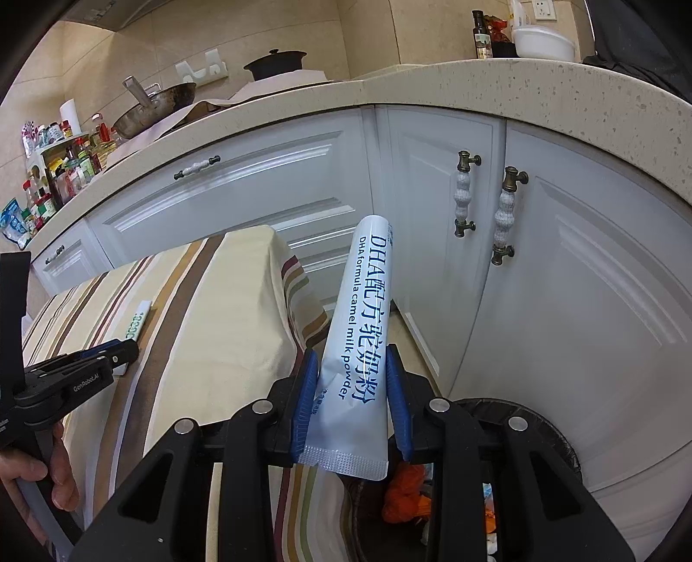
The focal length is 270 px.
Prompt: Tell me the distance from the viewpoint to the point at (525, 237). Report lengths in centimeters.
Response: 23.9 cm

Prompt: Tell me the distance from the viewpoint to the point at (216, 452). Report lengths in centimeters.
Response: 6.1 cm

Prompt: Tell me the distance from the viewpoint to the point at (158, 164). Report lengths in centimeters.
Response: 42.6 cm

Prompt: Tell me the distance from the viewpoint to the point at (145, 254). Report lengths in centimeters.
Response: 55.6 cm

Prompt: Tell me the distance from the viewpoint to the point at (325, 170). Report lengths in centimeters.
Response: 57.8 cm

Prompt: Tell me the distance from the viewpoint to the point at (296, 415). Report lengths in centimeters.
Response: 7.5 cm

